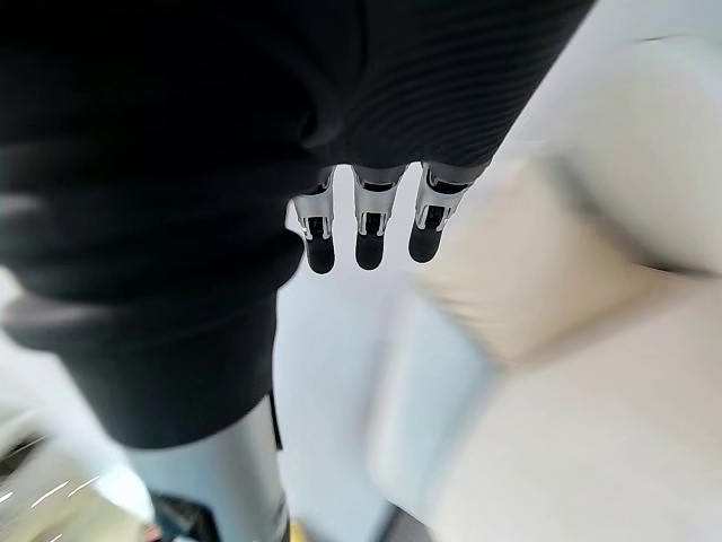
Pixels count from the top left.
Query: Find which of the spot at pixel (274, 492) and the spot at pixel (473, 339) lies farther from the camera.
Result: It would be the spot at pixel (473, 339).
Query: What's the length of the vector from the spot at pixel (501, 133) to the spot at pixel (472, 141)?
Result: They're about 0.8 cm apart.
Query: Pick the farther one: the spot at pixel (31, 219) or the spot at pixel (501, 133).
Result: The spot at pixel (501, 133) is further away.
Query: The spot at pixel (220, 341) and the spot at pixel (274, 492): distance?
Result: Close to 4.7 cm.
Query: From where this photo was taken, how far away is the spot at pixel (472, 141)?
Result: That's 7.4 cm.
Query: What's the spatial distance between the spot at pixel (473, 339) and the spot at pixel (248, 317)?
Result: Around 85.0 cm, point to point.
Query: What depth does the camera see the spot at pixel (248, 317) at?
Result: It's roughly 6.3 cm from the lens.
